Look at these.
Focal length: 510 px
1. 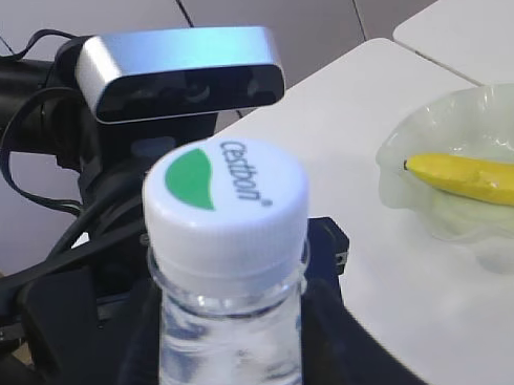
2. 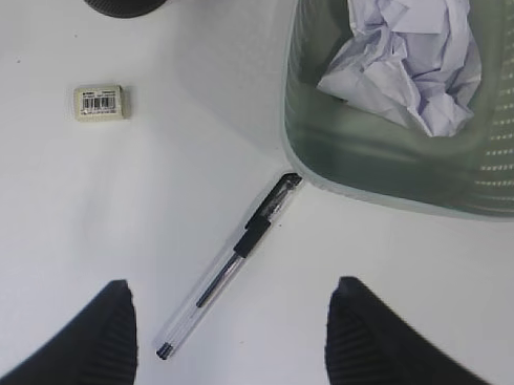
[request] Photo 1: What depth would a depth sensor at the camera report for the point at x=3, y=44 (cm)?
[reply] roughly 113.1 centimetres
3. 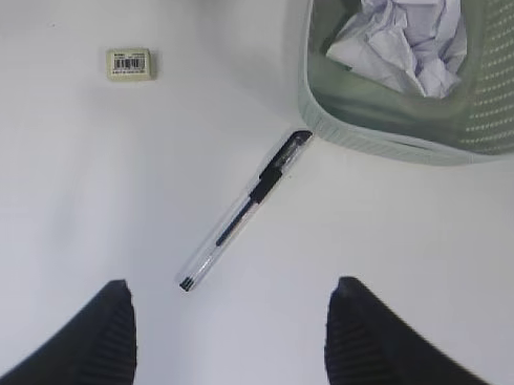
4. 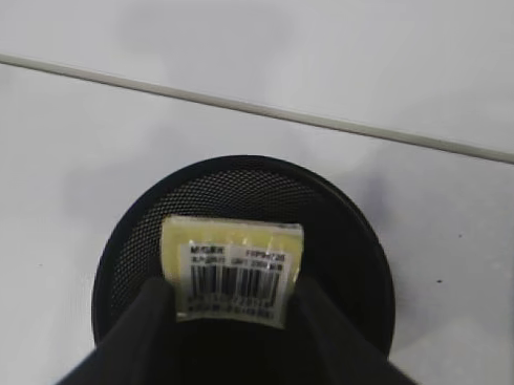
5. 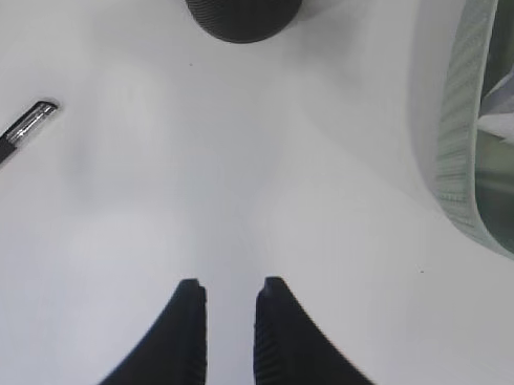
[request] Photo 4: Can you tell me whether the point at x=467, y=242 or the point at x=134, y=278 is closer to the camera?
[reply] the point at x=134, y=278
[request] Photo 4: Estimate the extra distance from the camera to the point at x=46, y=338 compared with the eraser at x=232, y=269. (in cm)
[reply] roughly 13.4 centimetres
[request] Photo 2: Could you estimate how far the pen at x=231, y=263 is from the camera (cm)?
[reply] roughly 34.9 centimetres
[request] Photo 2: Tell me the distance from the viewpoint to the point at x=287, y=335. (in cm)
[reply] roughly 34.6 centimetres
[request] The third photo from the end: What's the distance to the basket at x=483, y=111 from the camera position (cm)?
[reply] roughly 39.2 centimetres
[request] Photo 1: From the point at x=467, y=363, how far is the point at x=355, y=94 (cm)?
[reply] roughly 43.3 centimetres
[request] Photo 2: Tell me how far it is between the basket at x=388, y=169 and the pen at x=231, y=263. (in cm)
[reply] roughly 12.4 centimetres
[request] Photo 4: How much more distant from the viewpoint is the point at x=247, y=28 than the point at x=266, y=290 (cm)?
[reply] roughly 17.2 centimetres
